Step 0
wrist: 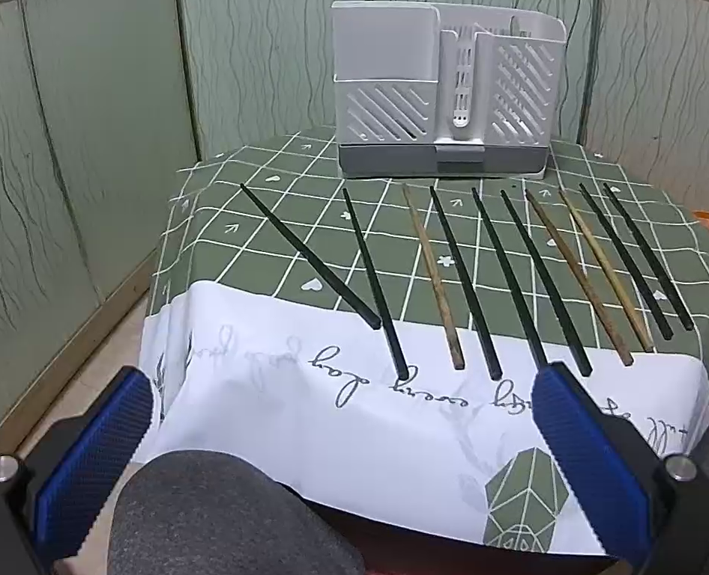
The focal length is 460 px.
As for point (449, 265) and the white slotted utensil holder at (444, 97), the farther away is the white slotted utensil holder at (444, 97).
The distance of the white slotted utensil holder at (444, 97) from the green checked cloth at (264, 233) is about 23 cm.
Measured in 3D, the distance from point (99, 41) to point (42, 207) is 33 cm.
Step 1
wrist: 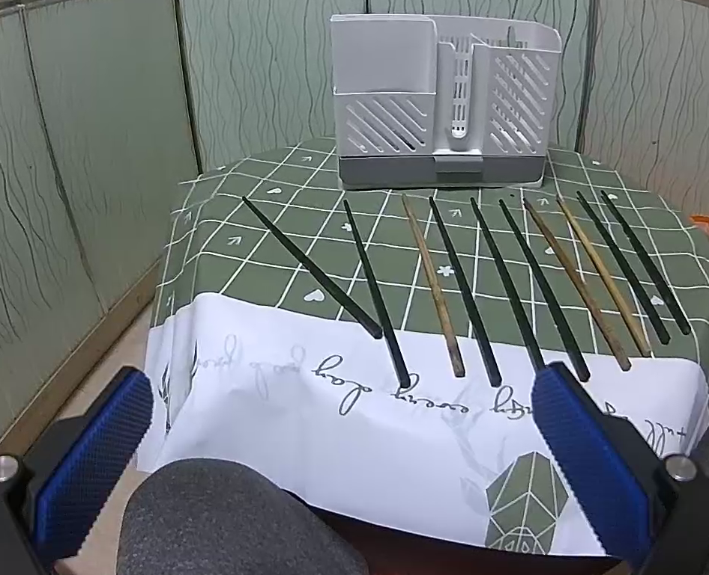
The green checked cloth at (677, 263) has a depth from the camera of 37 cm.
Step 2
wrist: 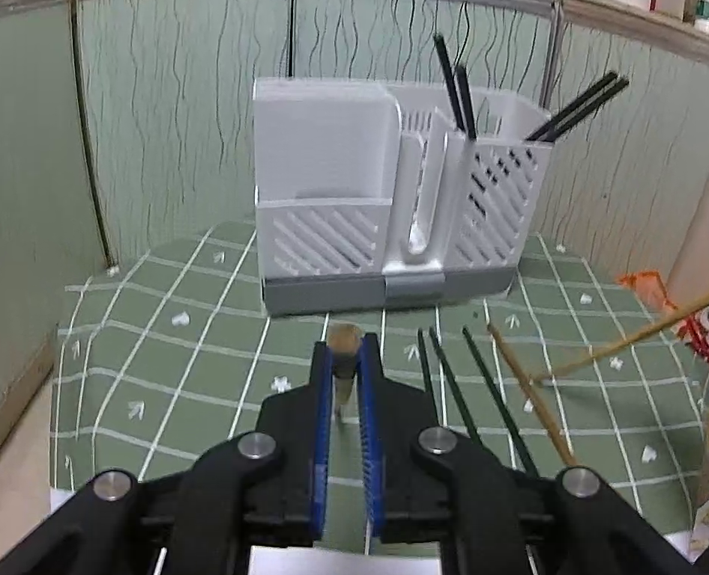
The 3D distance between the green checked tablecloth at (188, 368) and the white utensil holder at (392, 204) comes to 20 cm.
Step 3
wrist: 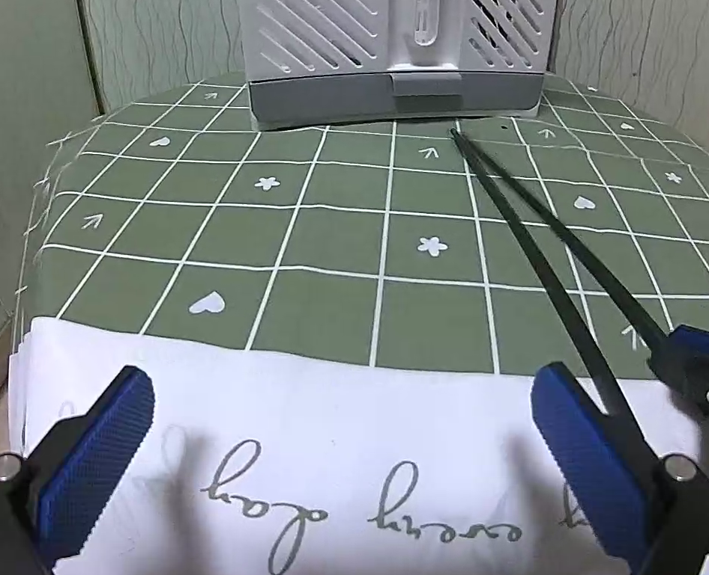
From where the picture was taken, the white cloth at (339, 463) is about 14 cm away.
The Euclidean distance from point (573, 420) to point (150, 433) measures 13 cm.
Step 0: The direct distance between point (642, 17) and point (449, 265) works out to 73 cm.
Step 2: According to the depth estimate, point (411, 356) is 37 cm from the camera.
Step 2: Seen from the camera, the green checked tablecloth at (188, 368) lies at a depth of 34 cm.
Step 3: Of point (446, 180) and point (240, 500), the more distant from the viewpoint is point (446, 180).
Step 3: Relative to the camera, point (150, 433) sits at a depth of 15 cm.
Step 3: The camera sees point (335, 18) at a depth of 27 cm.
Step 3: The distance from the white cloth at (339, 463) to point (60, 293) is 16 cm.
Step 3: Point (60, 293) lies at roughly 20 cm from the camera.
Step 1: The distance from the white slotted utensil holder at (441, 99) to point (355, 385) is 31 cm.
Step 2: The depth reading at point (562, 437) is 31 cm.
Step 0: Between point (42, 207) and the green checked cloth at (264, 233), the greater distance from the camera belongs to point (42, 207).
